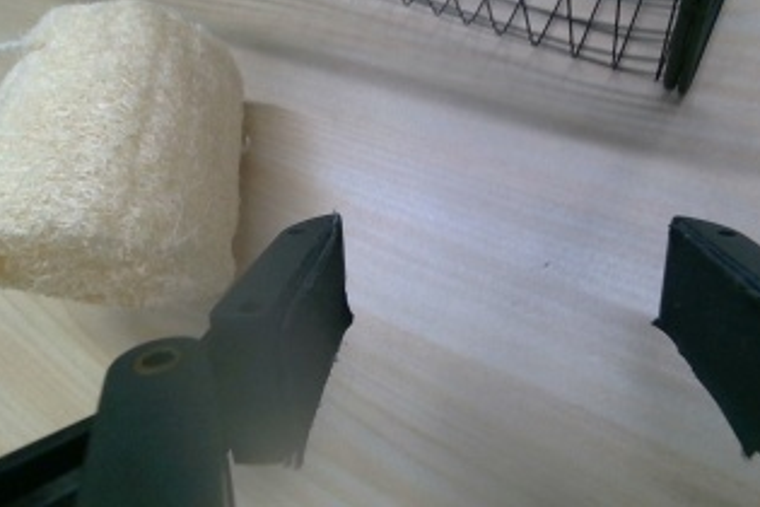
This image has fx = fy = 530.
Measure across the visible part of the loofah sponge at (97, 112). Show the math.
True size ≈ 8.2 cm
Opposite edges: (87, 301), (103, 2)
Size in the image = √((103 − 87)² + (301 − 2)²) = 299 px
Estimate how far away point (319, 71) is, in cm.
19.1
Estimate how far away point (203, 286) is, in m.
0.14
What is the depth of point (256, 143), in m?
0.19
